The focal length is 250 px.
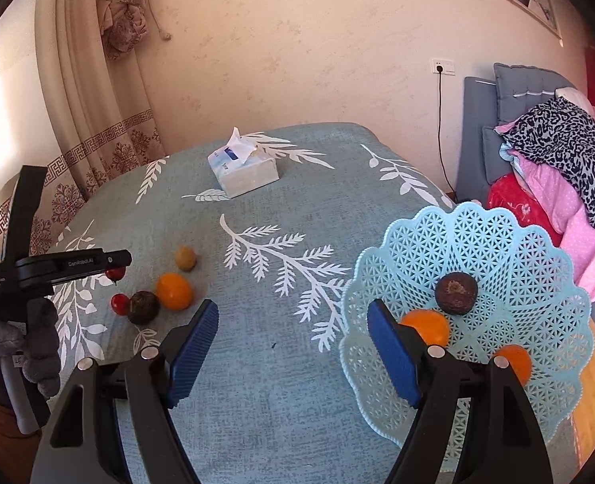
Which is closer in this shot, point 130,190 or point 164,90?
point 130,190

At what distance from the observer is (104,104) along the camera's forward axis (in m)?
0.552

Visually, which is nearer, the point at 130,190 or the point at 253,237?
the point at 253,237

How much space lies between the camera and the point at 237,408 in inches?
5.93

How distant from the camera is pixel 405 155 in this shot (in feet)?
4.045

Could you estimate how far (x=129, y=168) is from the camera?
28.61 inches

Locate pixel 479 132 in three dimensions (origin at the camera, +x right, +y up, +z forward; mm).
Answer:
(1037, 611, 997)

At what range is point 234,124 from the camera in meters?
1.044

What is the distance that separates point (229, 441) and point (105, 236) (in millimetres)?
412

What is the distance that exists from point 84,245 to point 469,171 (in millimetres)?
1751

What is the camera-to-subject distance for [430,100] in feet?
3.378

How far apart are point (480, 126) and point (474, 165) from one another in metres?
0.245

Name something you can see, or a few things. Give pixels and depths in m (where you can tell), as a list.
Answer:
- dark fruit (455, 293): 0.164 m
- light blue lattice basket (532, 257)

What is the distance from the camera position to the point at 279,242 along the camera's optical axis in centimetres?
28.2

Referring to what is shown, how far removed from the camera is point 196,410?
5.86 inches

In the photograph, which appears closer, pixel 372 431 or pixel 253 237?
pixel 372 431

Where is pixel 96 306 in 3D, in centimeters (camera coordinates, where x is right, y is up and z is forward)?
(-26.7, -8.7, 23.8)

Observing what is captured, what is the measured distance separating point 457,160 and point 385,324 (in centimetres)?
163.2
